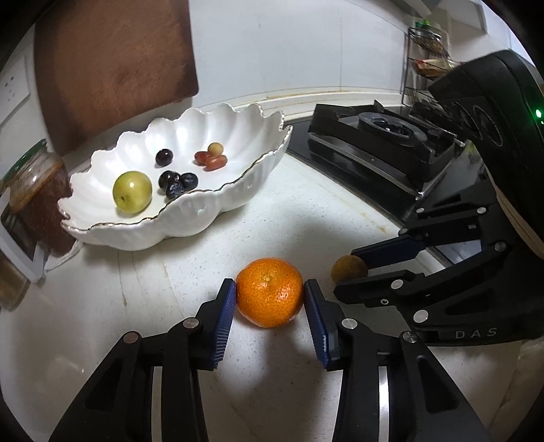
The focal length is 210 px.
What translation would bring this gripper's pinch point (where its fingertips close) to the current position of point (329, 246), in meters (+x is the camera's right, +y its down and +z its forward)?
(0.052, -0.022, 0.044)

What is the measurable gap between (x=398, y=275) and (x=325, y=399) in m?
0.087

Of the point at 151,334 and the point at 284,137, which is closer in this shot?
the point at 151,334

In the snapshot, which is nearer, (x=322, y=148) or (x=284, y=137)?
(x=284, y=137)

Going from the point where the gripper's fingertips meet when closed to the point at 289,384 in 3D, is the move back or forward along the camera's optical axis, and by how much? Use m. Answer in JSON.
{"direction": "back", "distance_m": 0.027}

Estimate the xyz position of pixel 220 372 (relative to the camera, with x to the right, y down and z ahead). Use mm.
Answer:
(-32, 91, 110)

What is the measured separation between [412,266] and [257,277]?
138 millimetres

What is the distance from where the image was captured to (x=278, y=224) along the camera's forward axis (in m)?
0.196

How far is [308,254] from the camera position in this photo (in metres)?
0.170

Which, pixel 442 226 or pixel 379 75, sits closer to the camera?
pixel 442 226

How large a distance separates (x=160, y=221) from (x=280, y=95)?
1.390 ft

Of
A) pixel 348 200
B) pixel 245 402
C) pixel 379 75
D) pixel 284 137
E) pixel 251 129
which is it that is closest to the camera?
pixel 245 402

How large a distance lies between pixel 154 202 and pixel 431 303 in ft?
0.871

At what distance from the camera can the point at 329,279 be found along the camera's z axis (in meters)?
0.153

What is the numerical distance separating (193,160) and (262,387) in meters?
0.290

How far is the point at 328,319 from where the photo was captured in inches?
3.25

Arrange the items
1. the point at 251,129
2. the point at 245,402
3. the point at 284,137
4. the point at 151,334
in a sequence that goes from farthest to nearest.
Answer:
1. the point at 251,129
2. the point at 284,137
3. the point at 151,334
4. the point at 245,402

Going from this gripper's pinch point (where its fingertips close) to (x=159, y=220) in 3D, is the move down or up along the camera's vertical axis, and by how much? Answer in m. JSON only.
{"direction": "up", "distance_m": 0.041}

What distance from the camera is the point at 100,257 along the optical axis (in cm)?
17.7

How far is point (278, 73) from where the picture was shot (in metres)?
0.362

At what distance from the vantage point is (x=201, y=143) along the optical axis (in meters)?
0.306

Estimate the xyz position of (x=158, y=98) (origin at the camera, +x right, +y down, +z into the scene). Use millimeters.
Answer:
(-175, -209, 247)

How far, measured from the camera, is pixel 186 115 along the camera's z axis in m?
0.297

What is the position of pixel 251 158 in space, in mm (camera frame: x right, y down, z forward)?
(-23, -92, 255)

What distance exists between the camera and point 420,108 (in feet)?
1.412

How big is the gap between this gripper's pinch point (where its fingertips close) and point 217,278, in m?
0.050
